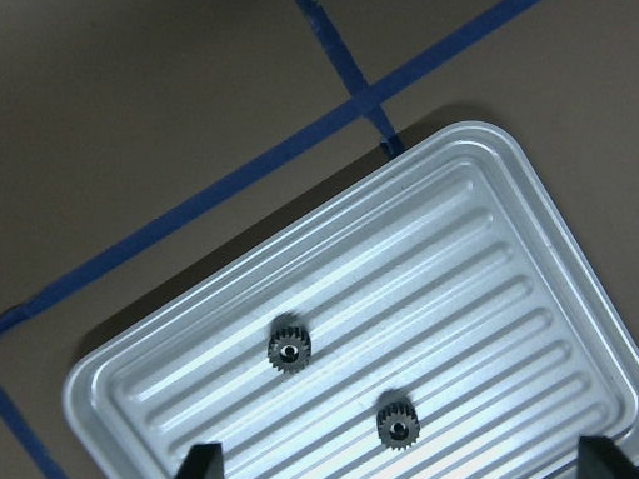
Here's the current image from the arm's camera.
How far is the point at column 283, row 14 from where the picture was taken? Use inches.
11.0 in
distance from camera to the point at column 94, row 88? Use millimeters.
287 mm
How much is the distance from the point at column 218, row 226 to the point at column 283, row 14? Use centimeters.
10.7 cm
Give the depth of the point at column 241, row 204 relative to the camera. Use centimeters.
29.0 cm
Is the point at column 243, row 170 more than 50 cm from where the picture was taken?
no
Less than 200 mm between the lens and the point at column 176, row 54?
no
